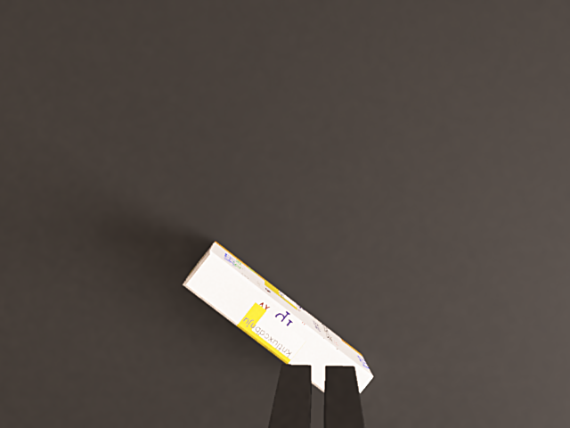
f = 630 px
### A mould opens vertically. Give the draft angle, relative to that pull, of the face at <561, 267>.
90 deg.

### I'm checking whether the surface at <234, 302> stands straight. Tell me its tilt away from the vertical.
90 deg.

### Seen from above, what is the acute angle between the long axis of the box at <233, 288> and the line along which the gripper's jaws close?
38 deg.

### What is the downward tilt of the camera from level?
85 deg.

